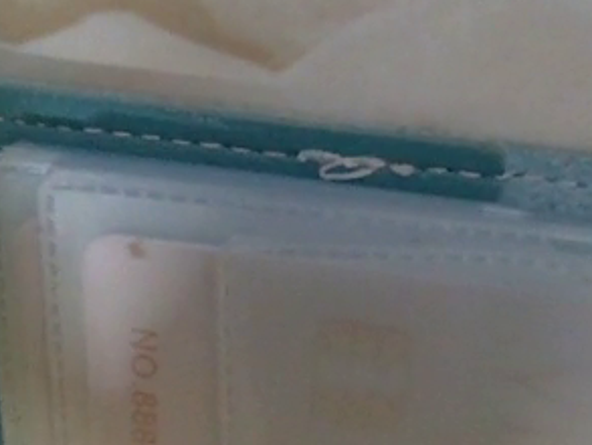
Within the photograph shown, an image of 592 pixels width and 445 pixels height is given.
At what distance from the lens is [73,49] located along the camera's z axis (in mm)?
81

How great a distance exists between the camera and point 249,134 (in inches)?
3.12

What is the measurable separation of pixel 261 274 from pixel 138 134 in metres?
0.02

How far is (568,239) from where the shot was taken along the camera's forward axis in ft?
0.25

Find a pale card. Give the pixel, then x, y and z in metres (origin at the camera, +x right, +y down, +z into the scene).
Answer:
(142,421), at (-0.017, 0.022, 0.088)

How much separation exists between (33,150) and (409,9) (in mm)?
40

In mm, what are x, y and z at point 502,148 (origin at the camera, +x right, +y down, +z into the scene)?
(19, -7, 75)

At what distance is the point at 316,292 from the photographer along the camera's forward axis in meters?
0.08

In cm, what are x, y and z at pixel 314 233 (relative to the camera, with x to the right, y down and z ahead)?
(0.2, 0.1, 7.9)

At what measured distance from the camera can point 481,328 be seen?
7.8 cm

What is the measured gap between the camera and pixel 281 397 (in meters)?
0.08

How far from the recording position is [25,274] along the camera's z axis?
8.7 centimetres

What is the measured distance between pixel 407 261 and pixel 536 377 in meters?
0.02

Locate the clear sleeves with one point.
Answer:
(494,399)

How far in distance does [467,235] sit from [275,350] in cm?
2.3

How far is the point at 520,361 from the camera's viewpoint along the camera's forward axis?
0.258ft
